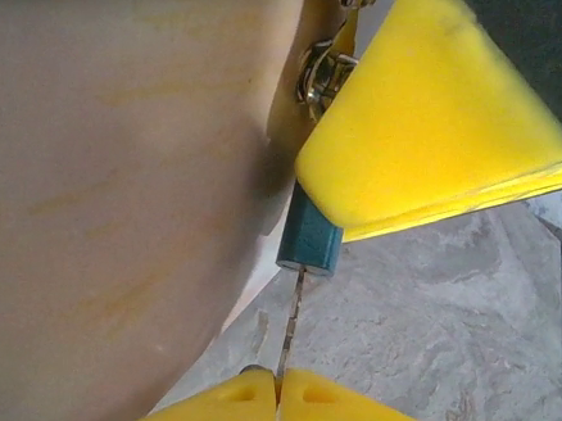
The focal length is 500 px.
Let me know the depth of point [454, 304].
around 36.4cm

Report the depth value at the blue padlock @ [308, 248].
around 8.9cm

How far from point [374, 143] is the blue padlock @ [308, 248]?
around 2.5cm

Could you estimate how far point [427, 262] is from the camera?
around 38.3cm

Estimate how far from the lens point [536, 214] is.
around 67.1cm

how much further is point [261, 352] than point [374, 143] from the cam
around 15.4cm

